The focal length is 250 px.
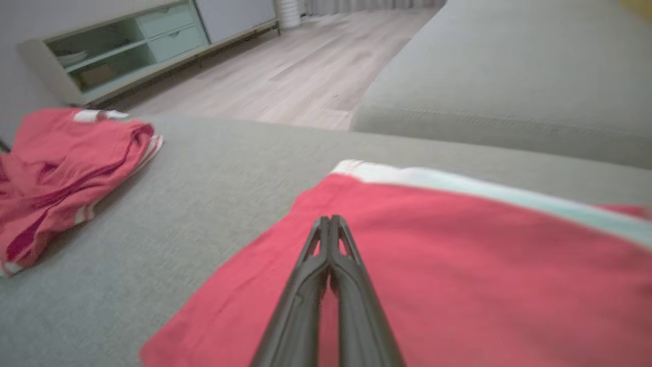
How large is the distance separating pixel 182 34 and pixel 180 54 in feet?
0.443

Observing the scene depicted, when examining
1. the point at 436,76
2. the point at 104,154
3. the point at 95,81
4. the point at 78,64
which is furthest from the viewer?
the point at 95,81

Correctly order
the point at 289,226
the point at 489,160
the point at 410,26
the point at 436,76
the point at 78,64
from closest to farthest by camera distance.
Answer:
1. the point at 289,226
2. the point at 489,160
3. the point at 436,76
4. the point at 78,64
5. the point at 410,26

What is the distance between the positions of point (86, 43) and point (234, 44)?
1376mm

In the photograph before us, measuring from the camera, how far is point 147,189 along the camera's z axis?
23.8 centimetres

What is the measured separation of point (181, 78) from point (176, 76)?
8.7 centimetres

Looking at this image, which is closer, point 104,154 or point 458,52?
point 104,154

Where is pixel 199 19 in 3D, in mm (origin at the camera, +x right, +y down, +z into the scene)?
(-945, -1377, 1825)

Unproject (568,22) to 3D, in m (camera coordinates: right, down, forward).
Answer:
(0.499, -0.375, 0.485)

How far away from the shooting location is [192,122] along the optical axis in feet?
1.209

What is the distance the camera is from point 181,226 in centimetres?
19.2

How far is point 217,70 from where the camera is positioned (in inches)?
78.01

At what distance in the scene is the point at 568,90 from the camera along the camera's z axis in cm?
31.9

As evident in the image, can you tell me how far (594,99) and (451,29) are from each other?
14.57 inches

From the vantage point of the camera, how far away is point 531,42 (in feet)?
1.373

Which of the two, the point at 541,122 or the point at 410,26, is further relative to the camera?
the point at 410,26

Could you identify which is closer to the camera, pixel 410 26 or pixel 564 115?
pixel 564 115

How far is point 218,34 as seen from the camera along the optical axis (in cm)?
197.9

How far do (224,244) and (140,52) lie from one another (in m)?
2.183

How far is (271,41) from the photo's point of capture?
8.014 feet

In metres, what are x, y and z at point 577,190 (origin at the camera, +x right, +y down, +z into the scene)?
(0.178, -0.010, 0.172)

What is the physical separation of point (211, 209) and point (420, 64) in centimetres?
43.7

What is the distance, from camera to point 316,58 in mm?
1798
